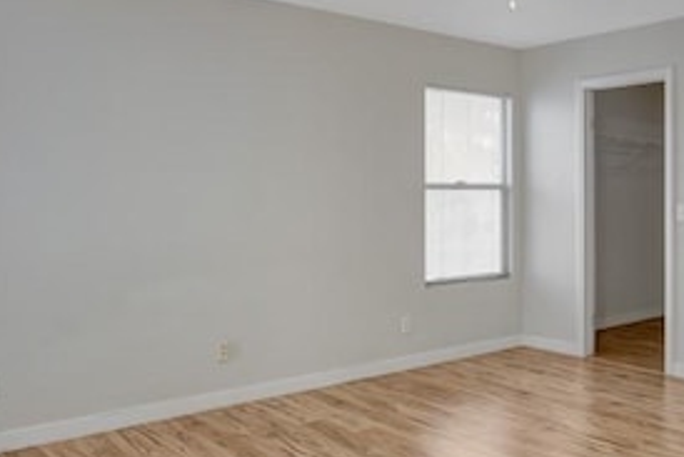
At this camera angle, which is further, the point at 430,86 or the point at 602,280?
the point at 602,280

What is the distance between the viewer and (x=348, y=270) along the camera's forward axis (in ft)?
16.7

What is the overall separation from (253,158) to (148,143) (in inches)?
24.7

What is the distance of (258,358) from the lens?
4.77 m

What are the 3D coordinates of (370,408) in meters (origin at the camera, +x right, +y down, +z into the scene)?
(0.22, 1.12, 4.41)

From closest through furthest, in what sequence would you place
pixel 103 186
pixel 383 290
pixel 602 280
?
1. pixel 103 186
2. pixel 383 290
3. pixel 602 280

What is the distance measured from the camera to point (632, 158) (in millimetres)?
6690

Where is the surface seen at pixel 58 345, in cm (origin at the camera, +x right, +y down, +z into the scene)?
(-146, 63, 423)

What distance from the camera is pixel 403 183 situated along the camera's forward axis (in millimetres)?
5315

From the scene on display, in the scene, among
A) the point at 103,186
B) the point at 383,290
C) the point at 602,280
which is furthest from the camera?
the point at 602,280

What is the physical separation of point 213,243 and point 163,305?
0.47m

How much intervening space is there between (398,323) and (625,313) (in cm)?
282

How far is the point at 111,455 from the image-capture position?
3.92m

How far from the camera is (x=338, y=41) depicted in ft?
16.4

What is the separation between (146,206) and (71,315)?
0.72 metres

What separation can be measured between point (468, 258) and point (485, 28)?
187 cm

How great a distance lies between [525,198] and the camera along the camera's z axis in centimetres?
588

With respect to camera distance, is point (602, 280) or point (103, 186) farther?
point (602, 280)

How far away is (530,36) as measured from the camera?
5336 millimetres

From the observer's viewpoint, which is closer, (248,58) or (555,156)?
(248,58)

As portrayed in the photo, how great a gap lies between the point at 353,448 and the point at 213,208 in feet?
5.82

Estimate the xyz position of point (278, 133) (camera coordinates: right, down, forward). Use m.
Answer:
(-0.37, -0.63, 4.80)

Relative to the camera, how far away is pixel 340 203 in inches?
199
